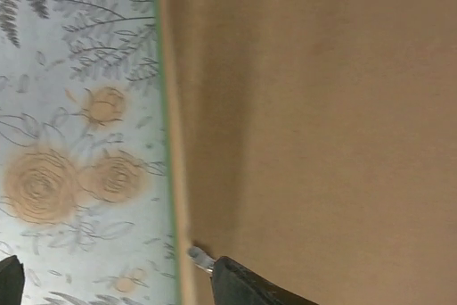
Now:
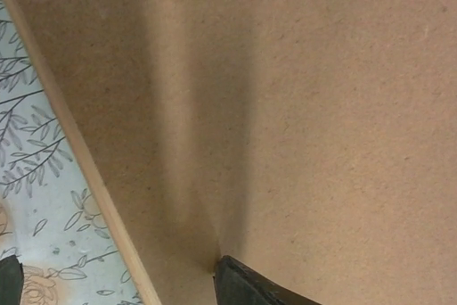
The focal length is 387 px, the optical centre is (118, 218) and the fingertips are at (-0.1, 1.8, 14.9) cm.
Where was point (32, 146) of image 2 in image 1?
[158, 56]
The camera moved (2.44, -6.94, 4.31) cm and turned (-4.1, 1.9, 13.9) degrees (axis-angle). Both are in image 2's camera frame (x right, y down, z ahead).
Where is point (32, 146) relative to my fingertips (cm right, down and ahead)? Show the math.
In image 1: (158, 56)
Lens distortion: small
Without the rotation = (158, 56) rotated by (4.1, -1.9, -13.9) degrees = (102, 19)
Shift in y = 19 − 146 = -127 px
Pixels from centre = 19 − 218 = -199 px
Depth = (focal length × move down − pixels from centre × move ahead) ÷ shift = (387 × (-6.94) − (-199) × 4.31) ÷ (-127) = (-2685.78 − (-857.69)) ÷ (-127) = -1828.09 ÷ (-127) = 14.4 cm
Right of the camera = (x − centre x) × depth ÷ focal length = (32 − 118) × 14.4 ÷ 387 = -3.2 cm
Down from the camera = (y − centre y) × depth ÷ focal length = (146 − 218) × 14.4 ÷ 387 = -2.7 cm
Offset = (right, down, depth) − fingertips = (-3.2, -2.7, 14.4) − (-0.1, 1.8, 14.9) = (-3.1, -4.5, -0.5) cm
Between the fingers? no
